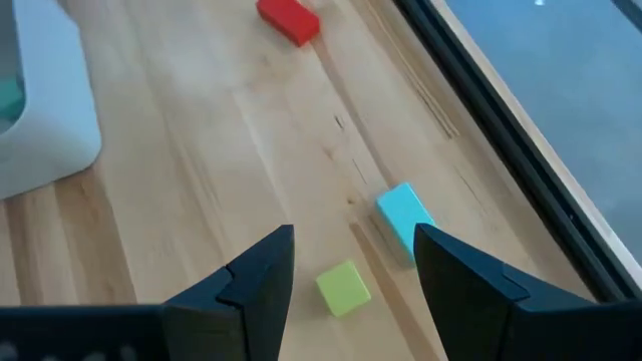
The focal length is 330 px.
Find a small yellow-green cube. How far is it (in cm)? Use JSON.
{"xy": [342, 287], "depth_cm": 22.9}
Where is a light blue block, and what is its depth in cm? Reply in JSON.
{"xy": [405, 218], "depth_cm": 25.7}
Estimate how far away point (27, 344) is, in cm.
3.6
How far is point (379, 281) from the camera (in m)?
0.261
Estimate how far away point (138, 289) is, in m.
0.265
